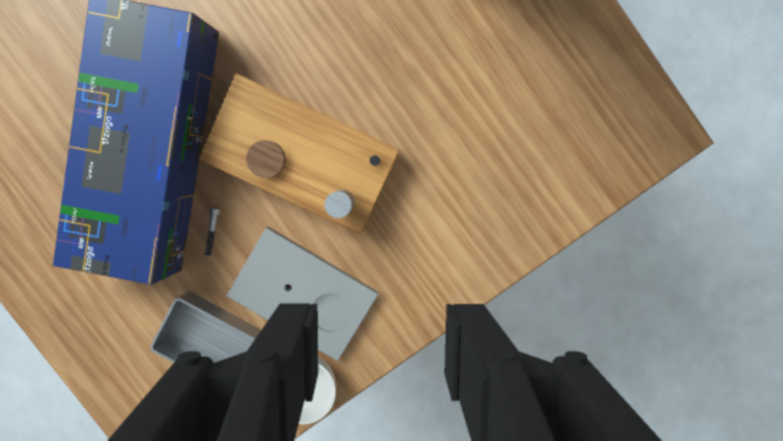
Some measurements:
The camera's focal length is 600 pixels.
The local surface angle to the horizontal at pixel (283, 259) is 0 deg.
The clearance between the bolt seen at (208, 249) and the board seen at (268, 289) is 2.8 centimetres.
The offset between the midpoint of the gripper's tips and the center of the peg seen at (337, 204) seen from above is 4.5 centimetres.
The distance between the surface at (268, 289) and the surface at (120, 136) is 16.3 centimetres.
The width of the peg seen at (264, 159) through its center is 2.9 centimetres.
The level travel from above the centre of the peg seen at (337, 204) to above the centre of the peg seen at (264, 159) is 6.8 centimetres.
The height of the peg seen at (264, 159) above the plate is 0.8 centimetres.
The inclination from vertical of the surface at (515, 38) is 90 deg.
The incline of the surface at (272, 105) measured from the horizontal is 0 deg.
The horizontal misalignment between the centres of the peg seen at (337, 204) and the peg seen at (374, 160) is 4.1 centimetres.
